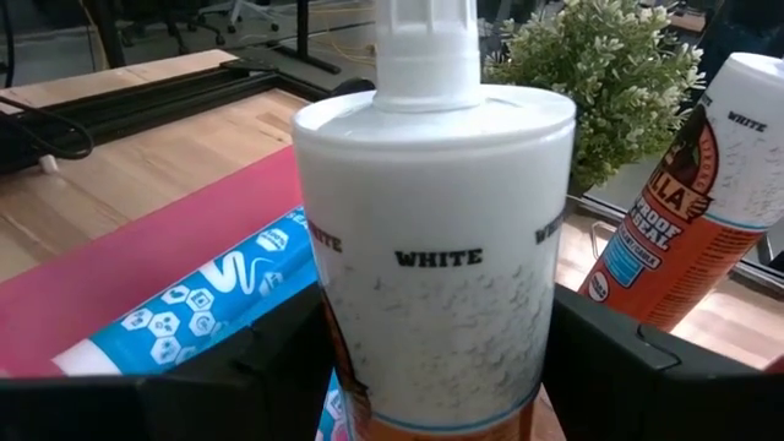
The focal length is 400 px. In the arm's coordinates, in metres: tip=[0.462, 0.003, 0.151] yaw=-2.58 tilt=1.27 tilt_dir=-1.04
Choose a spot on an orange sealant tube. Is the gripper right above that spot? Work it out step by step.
Orange sealant tube: at (708, 203)
Going straight down, the gripper lands at: (437, 288)
Offset right in the picture ≈ 0.117 m
Offset up in the picture ≈ 0.056 m
Picture right, in the arm's axes = (cos(yaw), sin(yaw)) = (cos(-2.58), sin(-2.58)) = (-0.846, -0.533)
Picture up, in the arm's axes = (-sin(yaw), cos(yaw)) = (0.533, -0.846)
Move = offset right * picture right + offset up * picture up = 0.117 * (-0.846, -0.533) + 0.056 * (0.533, -0.846) = (-0.069, -0.110) m
Target = tip + move = (0.462, 0.003) + (-0.069, -0.110) = (0.393, -0.107) m
Length of the move = sqrt((-0.069)^2 + (-0.110)^2) = 0.130 m
Lined up (within 0.02 m)? 0.130 >= 0.02, so no
